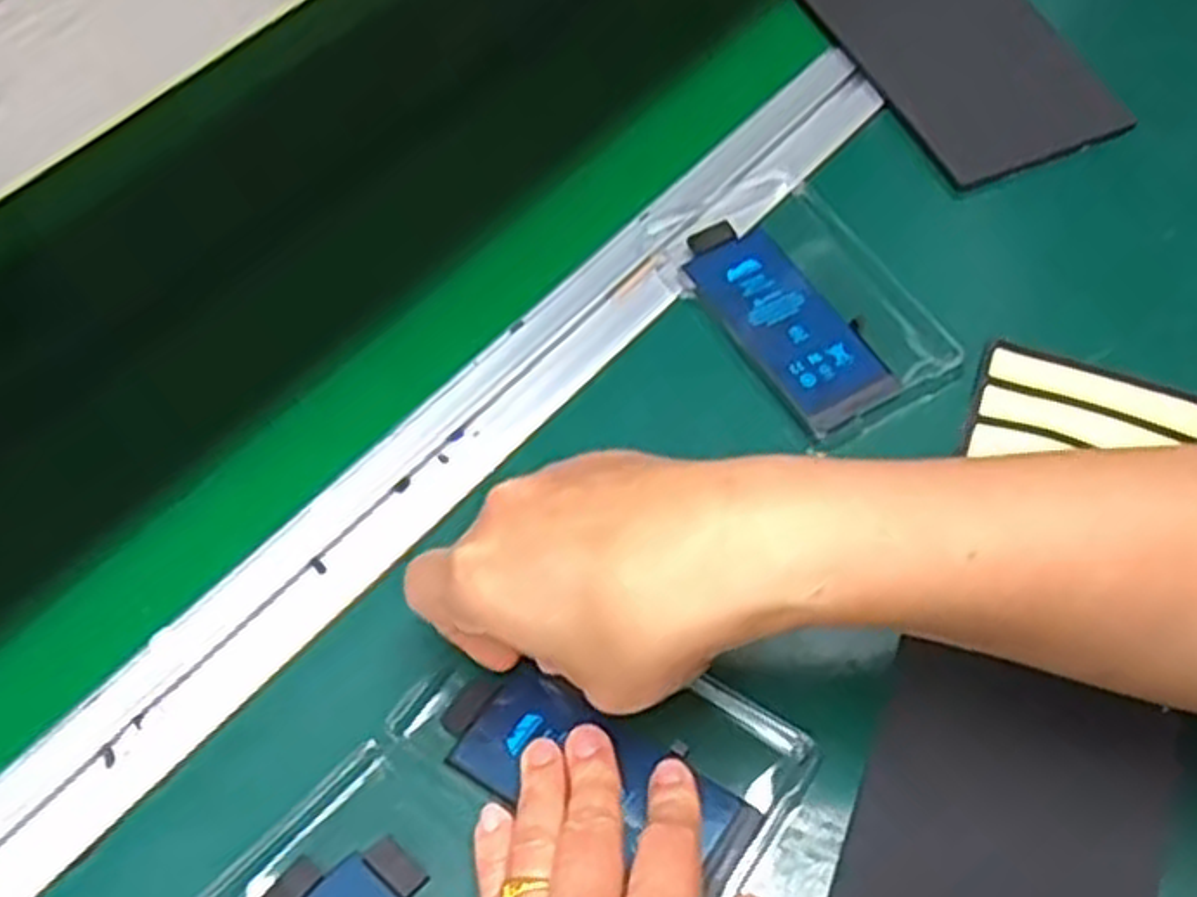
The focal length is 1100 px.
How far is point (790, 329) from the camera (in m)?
0.459
